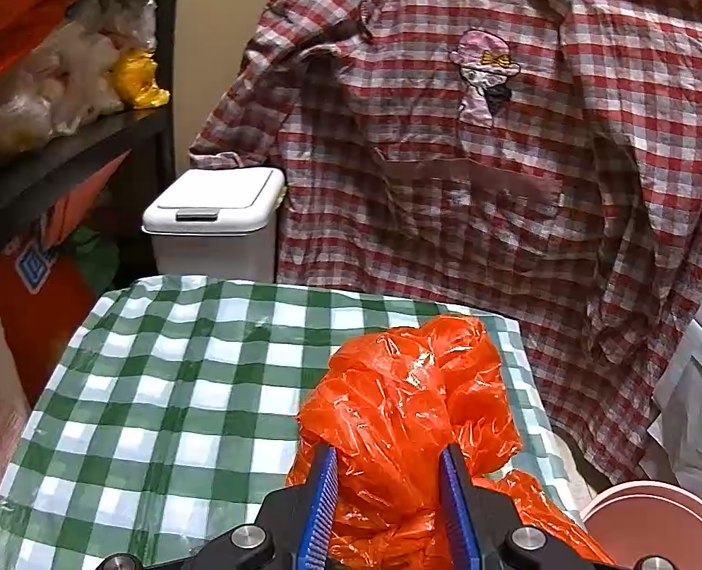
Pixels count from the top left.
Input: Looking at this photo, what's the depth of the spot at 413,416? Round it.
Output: Estimated at 0.11 metres.
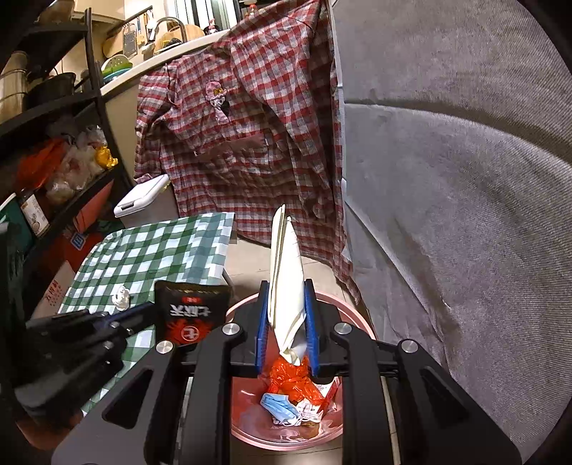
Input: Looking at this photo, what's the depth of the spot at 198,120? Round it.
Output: Estimated at 0.64 metres.
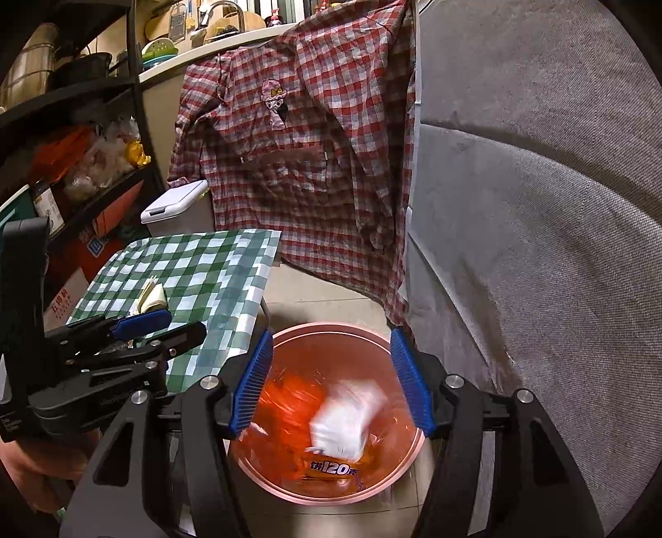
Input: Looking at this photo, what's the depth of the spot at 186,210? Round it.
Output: Estimated at 0.68 metres.
